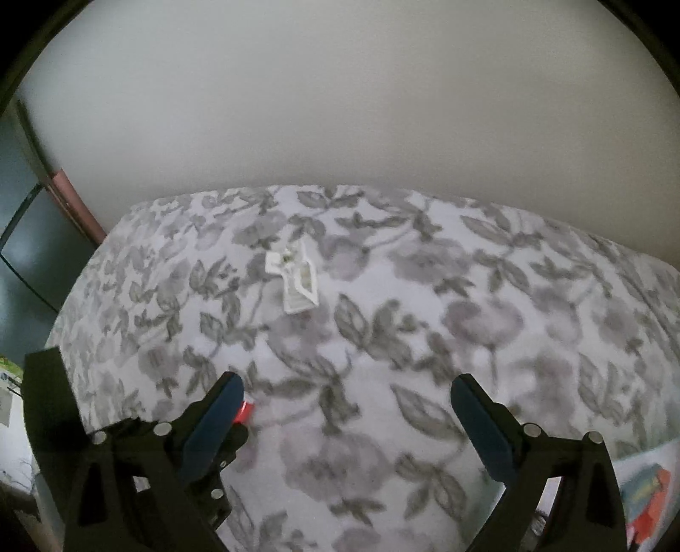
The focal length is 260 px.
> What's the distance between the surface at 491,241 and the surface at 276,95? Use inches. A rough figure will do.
~13 in
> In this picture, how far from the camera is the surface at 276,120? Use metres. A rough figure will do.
~0.30 m
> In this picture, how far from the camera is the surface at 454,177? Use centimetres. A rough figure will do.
~29 cm
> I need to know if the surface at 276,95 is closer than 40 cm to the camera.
Yes
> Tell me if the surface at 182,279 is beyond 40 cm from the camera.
No
